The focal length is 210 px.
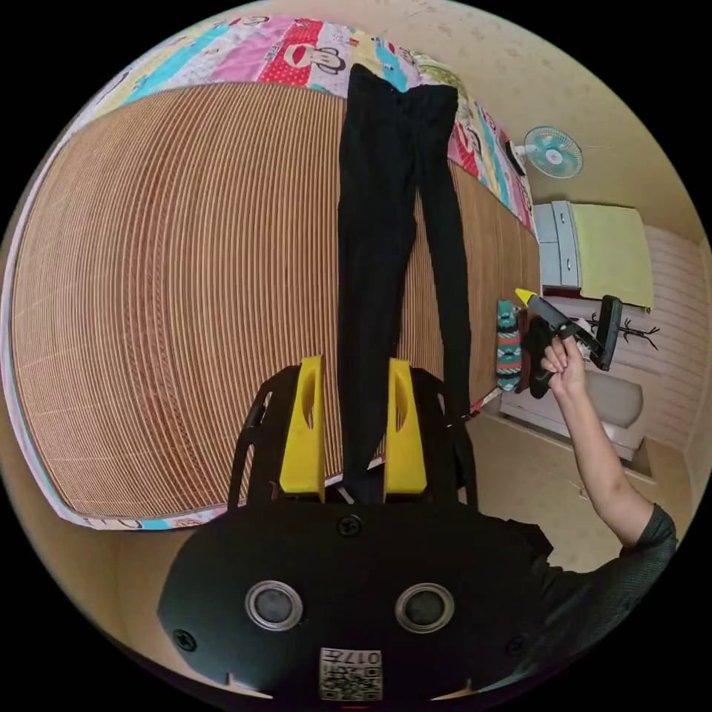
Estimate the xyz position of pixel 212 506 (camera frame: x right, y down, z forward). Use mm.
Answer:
(-257, 250, 258)

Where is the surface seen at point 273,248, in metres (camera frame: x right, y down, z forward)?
(-0.116, -0.153, 0.241)

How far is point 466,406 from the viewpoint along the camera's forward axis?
584 mm

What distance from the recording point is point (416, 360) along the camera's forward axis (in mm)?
435

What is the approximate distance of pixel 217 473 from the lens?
259 mm

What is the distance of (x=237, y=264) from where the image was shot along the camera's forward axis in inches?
8.75

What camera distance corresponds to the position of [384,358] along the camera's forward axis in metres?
0.371

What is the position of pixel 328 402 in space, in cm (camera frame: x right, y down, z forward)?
(-5.3, 6.6, 34.6)

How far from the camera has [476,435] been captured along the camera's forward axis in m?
1.610

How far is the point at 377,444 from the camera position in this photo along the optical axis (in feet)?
1.319

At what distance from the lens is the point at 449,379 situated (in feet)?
1.659

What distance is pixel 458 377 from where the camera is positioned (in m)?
0.514
